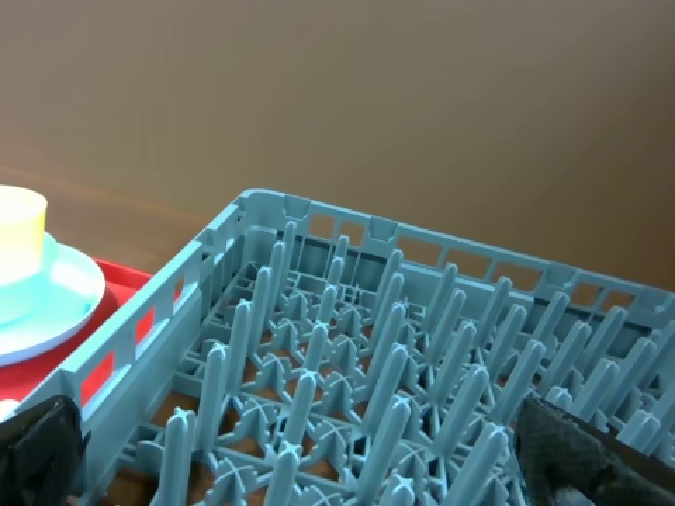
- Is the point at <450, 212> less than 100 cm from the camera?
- yes
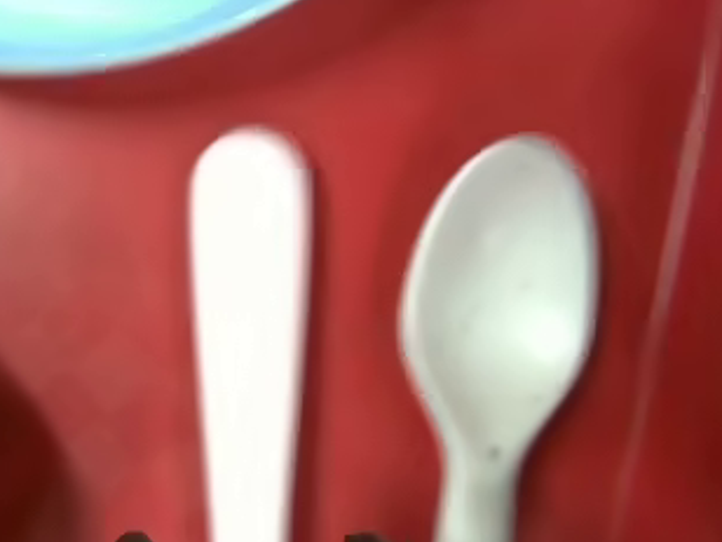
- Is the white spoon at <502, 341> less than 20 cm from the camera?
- yes
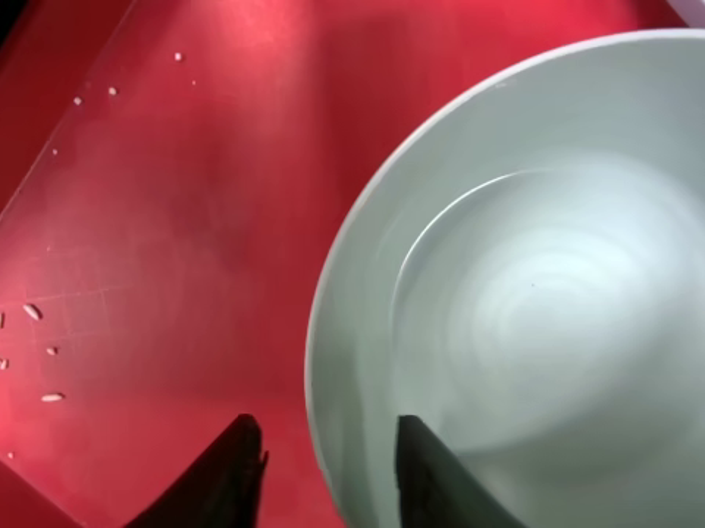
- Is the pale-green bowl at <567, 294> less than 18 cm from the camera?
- yes
